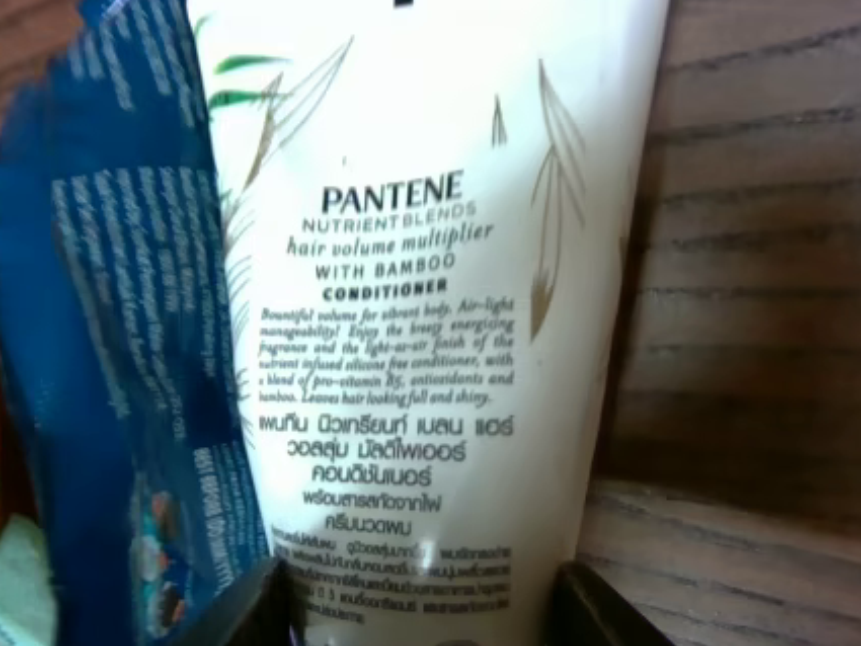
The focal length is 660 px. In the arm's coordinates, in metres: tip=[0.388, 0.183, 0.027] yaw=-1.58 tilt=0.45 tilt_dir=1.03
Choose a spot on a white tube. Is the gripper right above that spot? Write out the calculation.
White tube: at (430, 122)
Spot straight below the gripper: (415, 596)
Error right in the picture ≈ 0.000 m
Error up in the picture ≈ 0.066 m
Picture right, in the arm's axes = (cos(yaw), sin(yaw)) = (cos(-1.58), sin(-1.58)) = (-0.009, -1.000)
Picture up, in the arm's axes = (-sin(yaw), cos(yaw)) = (1.000, -0.009)
Move = error right × picture right + error up × picture up = 0.000 × (-0.009, -1.000) + 0.066 × (1.000, -0.009) = (0.066, -0.001) m
Goal = tip + move = (0.388, 0.183) + (0.066, -0.001) = (0.454, 0.182) m
Length of the move = √(0.066² + (-0.001)²) = 0.066 m
Lined up (within 0.02 m)? 0.066 ≥ 0.02, so no
